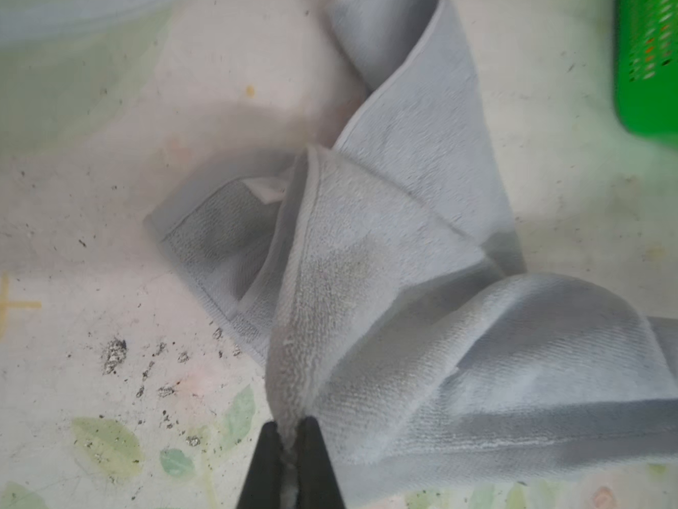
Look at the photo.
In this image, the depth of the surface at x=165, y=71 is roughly 19.1 cm.
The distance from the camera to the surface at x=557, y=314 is 20.6 cm.
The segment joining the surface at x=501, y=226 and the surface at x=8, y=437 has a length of 32.6 cm.
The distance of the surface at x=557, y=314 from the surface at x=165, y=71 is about 25.7 cm.
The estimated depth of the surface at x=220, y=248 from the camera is 19.4 cm.
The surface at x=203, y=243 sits 19.1 cm from the camera.
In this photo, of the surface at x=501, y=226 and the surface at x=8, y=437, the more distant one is the surface at x=501, y=226.
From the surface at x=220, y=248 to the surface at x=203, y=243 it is 1.0 cm.
